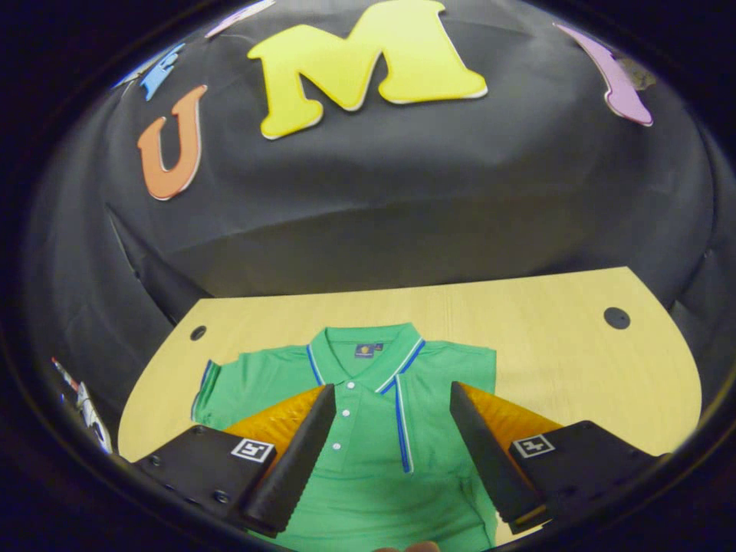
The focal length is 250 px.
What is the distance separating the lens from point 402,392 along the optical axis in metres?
0.275

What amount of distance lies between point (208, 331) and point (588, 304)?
784mm

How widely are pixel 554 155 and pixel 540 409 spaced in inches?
15.71

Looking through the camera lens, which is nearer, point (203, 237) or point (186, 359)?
point (186, 359)

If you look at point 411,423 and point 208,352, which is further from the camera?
point 208,352

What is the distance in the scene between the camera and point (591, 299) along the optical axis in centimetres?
30.1

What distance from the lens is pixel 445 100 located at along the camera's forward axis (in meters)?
0.245

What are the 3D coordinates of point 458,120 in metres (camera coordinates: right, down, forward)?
(0.119, -0.247, 0.261)

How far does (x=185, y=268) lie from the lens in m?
0.542

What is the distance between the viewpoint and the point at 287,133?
317 mm

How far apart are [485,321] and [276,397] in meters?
0.341

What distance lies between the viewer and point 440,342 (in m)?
0.333

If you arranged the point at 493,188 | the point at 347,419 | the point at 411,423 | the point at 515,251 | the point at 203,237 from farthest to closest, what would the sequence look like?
the point at 203,237 → the point at 515,251 → the point at 493,188 → the point at 347,419 → the point at 411,423

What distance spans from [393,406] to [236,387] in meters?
0.254

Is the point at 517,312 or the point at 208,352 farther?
the point at 208,352

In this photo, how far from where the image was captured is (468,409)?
0.102m

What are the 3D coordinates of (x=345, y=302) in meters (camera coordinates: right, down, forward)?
(-0.044, 0.058, 0.476)

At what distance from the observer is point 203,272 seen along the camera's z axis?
1.781 feet

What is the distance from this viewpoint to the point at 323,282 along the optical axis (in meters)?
0.497

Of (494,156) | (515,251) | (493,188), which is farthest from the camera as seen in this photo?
(515,251)

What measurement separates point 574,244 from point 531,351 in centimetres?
25.3

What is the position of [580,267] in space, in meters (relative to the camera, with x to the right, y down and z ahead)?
(0.430, -0.023, 0.362)

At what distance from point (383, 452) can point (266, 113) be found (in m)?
0.571
